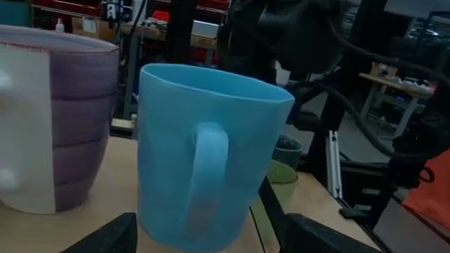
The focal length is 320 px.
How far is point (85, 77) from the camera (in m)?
0.165
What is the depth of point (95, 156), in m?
0.198
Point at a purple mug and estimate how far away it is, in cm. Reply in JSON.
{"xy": [37, 118], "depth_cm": 16.2}
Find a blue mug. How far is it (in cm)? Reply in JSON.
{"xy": [205, 155], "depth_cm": 13.6}
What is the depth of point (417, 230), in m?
2.354
